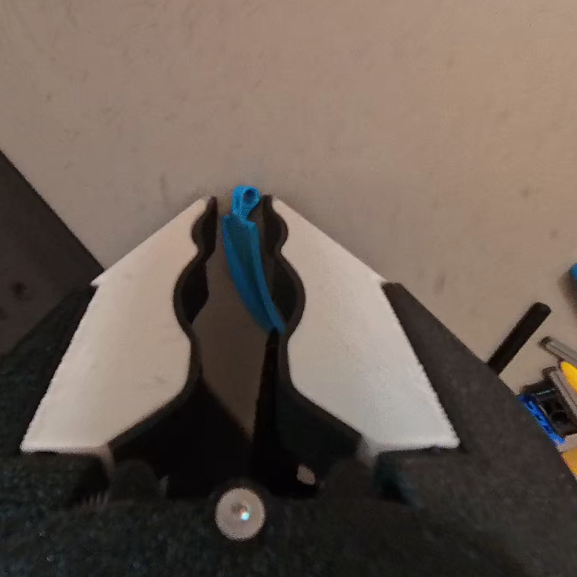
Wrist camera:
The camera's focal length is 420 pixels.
Compute the depth of the spot at pixel x=564, y=41 in camera coordinates. [inches]
~4.4 inches.

Compute the depth of the spot at pixel x=502, y=87 in camera coordinates. [inches]
~4.7 inches.

Compute the depth of the spot at pixel x=197, y=439 in camera coordinates. [inches]
~8.2 inches.

Compute the depth of the spot at pixel x=251, y=272 in camera coordinates. [inches]
~6.0 inches.

Compute the depth of the spot at pixel x=93, y=290 in camera coordinates. [inches]
~3.5 inches.

Compute the depth of the spot at pixel x=10, y=302 in camera coordinates. [inches]
~7.1 inches.

